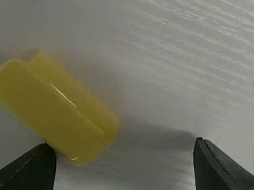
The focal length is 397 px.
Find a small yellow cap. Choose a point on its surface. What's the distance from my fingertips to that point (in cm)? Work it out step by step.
Where the fingertips would meet: at (124, 149), depth: about 14.9 cm
Small yellow cap: at (53, 107), depth: about 13.5 cm
Ahead = object depth - fingertip depth = 13.5 - 14.9 = -1.4 cm
Right of the fingertips: about -2.4 cm
Down from the fingertips: about -1.6 cm
Straight-line distance = sqrt(ahead^2 + right^2 + down^2) = sqrt((-1.4)^2 + (-2.4)^2 + (-1.6)^2) = 3.2 cm
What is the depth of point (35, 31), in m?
0.136
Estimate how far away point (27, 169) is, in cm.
11.4
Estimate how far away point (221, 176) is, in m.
0.106
